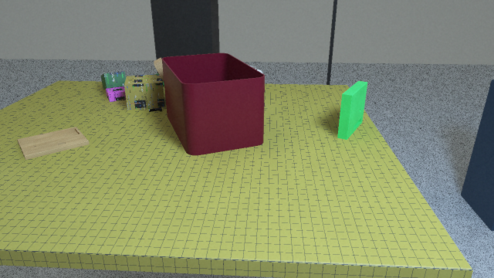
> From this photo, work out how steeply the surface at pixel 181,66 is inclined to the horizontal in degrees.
90
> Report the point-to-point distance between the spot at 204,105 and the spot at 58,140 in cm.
34.9
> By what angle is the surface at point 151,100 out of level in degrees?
90
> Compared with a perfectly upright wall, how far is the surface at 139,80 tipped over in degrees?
89
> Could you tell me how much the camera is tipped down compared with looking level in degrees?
24
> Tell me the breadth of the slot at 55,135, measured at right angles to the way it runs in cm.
4.6
